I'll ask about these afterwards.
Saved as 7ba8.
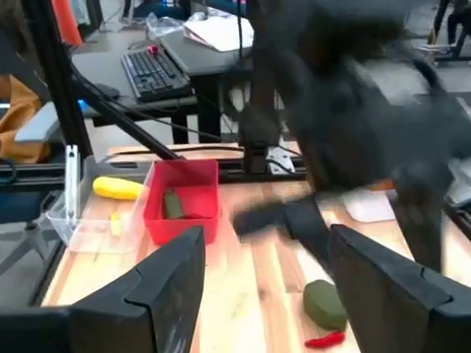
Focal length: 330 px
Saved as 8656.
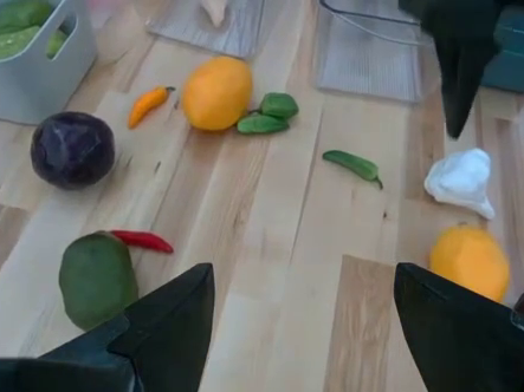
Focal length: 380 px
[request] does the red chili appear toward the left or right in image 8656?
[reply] Left
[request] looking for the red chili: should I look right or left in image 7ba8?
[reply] Right
